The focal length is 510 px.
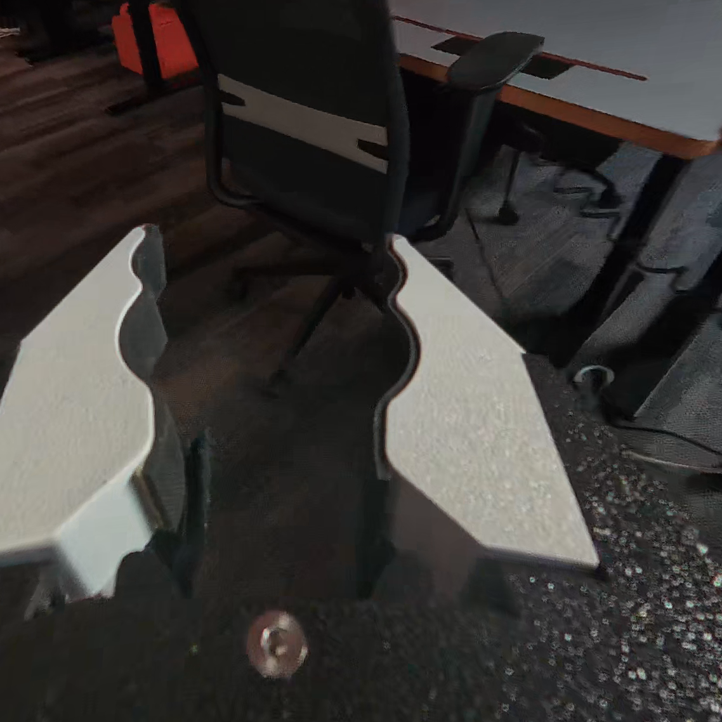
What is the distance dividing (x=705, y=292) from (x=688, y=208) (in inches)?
33.62

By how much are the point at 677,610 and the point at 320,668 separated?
0.134 feet

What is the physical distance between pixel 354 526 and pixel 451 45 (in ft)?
3.37

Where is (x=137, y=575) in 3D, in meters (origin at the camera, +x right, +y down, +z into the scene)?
(-0.027, 0.024, 0.060)

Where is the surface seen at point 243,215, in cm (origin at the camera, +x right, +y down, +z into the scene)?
(-45.3, -55.1, 179.4)

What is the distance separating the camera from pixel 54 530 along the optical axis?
0.198 ft

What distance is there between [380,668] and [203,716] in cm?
1.7

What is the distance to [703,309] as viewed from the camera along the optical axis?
1329 mm

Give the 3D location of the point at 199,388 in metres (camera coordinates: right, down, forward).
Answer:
(-0.443, 0.065, 1.323)

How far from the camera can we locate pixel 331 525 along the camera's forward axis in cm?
115.8

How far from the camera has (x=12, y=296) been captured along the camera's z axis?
146.2cm

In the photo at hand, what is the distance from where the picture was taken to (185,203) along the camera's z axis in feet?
5.96

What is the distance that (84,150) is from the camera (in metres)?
2.03

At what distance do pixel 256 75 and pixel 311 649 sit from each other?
3.246 feet

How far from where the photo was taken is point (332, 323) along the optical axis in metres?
1.50

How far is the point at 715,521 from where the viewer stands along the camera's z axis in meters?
1.26

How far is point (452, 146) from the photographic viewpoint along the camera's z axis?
3.033ft
